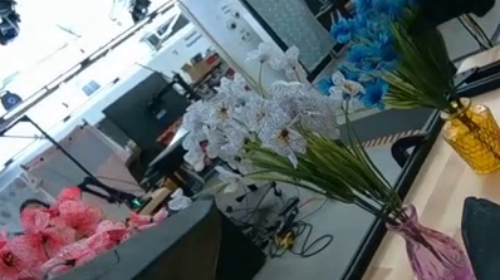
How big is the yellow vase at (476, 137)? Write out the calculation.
True size ≈ 9.8 cm
Edges: (457, 111), (499, 167)
Size in pixels = sqrt((499 - 457)^2 + (167 - 111)^2) = 70 px
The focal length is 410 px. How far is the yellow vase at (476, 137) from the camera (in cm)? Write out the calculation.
Distance from the camera = focal length * true size / size in pixels = 410 * 9.8 / 70 = 57.4 cm
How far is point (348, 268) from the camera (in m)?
0.594
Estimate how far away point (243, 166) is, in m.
0.376
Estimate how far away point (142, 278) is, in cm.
6.6
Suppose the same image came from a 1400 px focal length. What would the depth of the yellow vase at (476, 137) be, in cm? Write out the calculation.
Distance from the camera = focal length * true size / size in pixels = 1400 * 9.8 / 70 = 196.0 cm
